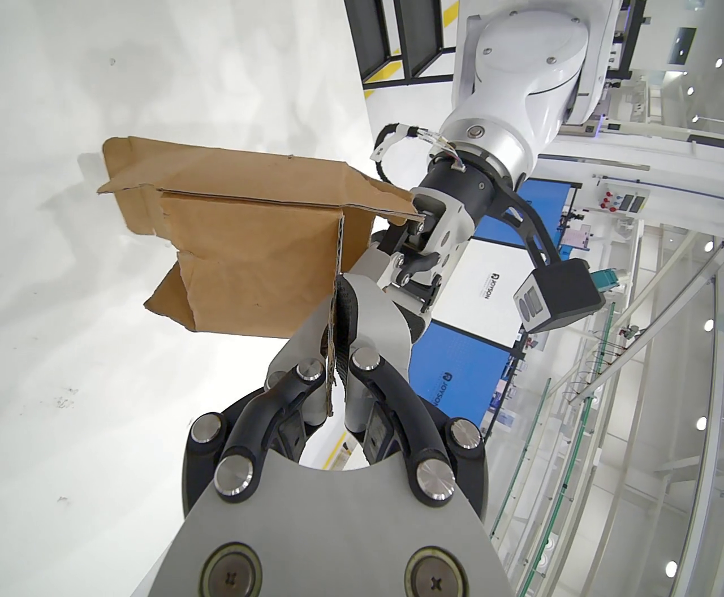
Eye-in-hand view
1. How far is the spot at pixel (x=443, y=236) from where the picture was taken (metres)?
That's 0.181 metres.
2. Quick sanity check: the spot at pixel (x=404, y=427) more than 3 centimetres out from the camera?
yes
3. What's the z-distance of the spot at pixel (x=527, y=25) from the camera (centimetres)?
17.6 centimetres.
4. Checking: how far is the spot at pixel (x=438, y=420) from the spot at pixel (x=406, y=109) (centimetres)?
roughly 200.7 centimetres
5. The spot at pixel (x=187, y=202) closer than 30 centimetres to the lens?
yes
